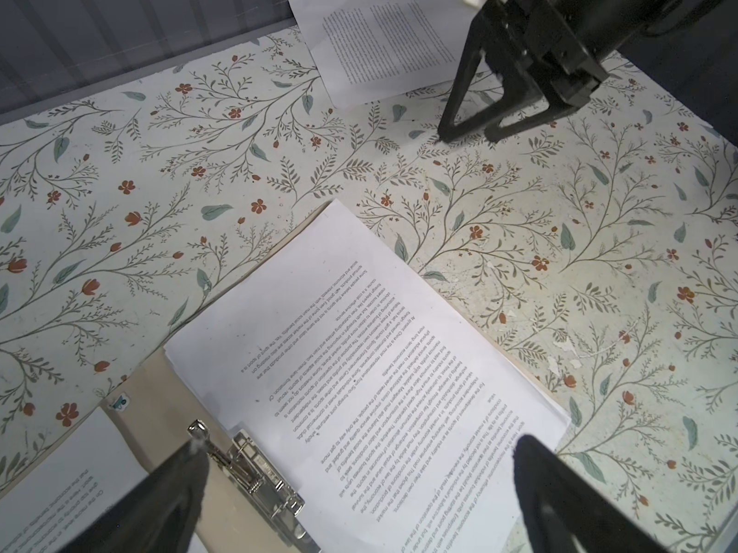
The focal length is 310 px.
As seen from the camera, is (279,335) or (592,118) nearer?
(279,335)

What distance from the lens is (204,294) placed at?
0.297 metres

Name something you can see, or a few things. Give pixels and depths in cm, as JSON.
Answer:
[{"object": "shiny metal clip", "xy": [252, 471], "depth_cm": 23.8}]

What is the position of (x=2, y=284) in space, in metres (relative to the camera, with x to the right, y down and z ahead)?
(-0.343, 0.007, 0.279)

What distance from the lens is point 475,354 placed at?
11.75 inches

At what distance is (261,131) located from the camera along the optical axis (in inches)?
14.76

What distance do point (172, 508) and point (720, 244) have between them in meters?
0.567

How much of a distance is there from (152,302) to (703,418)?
534 mm

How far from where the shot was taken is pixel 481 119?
235 millimetres

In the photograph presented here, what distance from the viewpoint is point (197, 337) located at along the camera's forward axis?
10.86 inches

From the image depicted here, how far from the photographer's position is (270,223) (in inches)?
13.06

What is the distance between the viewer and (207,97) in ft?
1.263

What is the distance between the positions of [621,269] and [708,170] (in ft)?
0.726

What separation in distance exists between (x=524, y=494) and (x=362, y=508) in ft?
0.652

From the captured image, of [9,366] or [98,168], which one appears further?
[98,168]

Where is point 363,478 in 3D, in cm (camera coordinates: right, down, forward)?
(-0.5, 15.4, 25.3)

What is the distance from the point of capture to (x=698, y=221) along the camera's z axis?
1.287 feet

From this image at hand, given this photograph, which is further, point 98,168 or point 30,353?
point 98,168
